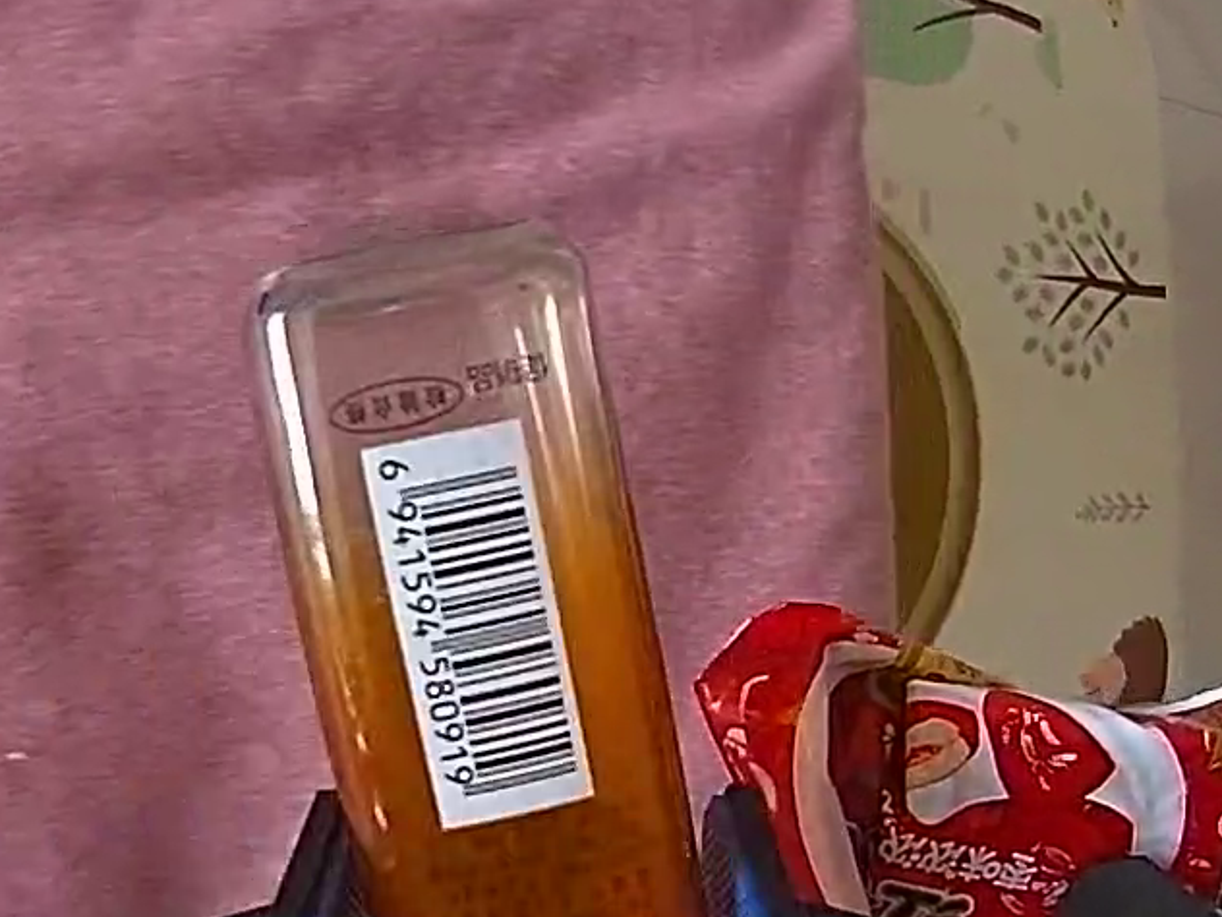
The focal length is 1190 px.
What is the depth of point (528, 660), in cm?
9.5
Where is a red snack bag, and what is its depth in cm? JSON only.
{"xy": [934, 798], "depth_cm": 14.9}
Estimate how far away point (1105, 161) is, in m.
1.04
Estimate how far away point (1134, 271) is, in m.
1.07
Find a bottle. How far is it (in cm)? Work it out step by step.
Position in the image: (461, 544)
Endpoints: (359, 858), (683, 790)
Size in pixels = √((683 − 359)² + (858 − 790)²) = 331 px
True size ≈ 2.8 cm
Distance = focal length × true size / size in pixels = 1190 × 2.8 / 331 = 10.1 cm
